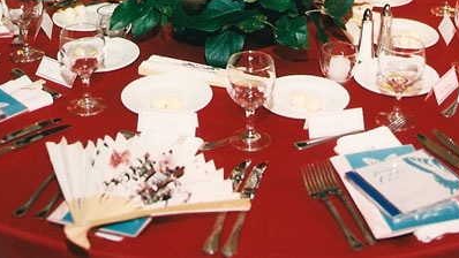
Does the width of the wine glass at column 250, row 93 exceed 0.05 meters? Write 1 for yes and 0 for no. 1
